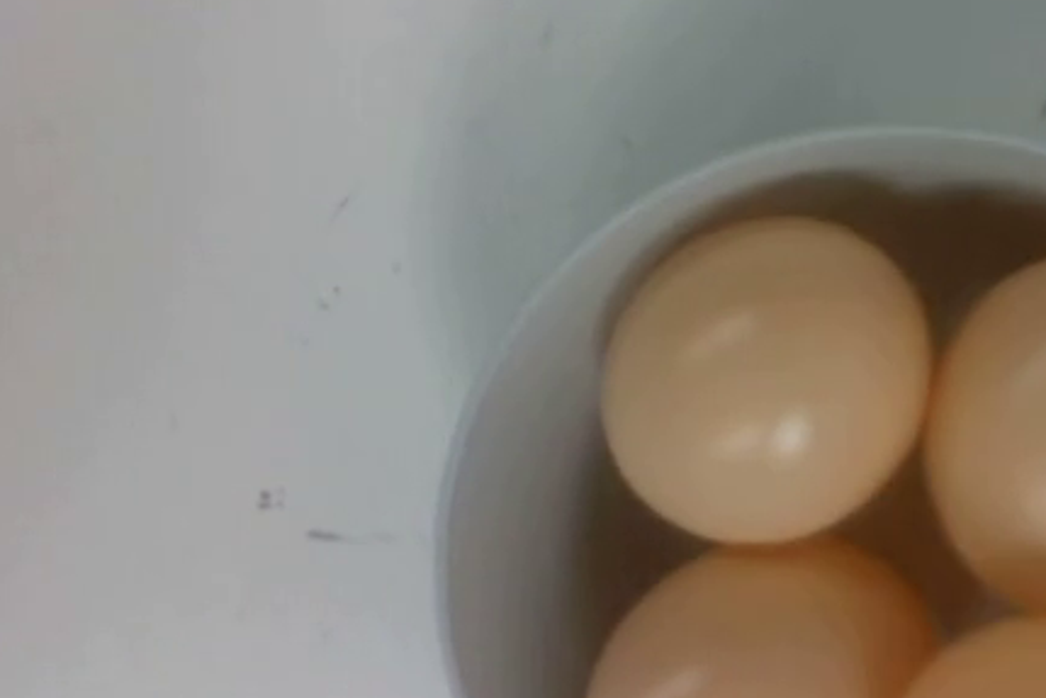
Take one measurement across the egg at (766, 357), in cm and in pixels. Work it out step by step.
True size ≈ 4.5 cm
Opposite edges: (766, 220), (766, 541)
Size in the image = 541 - 220 = 321 px
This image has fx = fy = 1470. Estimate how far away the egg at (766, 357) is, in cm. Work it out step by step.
Depth = focal length * true size / size in the image = 1470 * 4.5 / 321 = 20.6 cm
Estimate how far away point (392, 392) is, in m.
0.250
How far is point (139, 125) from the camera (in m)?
0.254
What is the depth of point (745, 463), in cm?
19.2
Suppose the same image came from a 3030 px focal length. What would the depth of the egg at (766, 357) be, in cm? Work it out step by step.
Depth = focal length * true size / size in the image = 3030 * 4.5 / 321 = 42.5 cm
